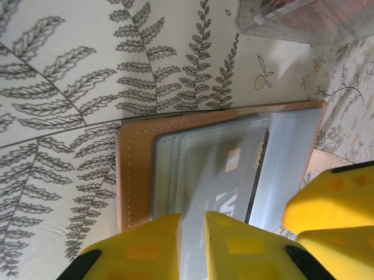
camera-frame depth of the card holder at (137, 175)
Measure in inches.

3.1 inches

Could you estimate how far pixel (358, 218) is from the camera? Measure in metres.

0.104 metres

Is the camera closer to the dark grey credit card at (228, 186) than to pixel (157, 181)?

no

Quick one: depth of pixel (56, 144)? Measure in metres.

0.065 metres

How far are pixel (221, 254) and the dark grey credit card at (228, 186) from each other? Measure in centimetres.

5.2 centimetres

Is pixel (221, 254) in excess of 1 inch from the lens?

yes

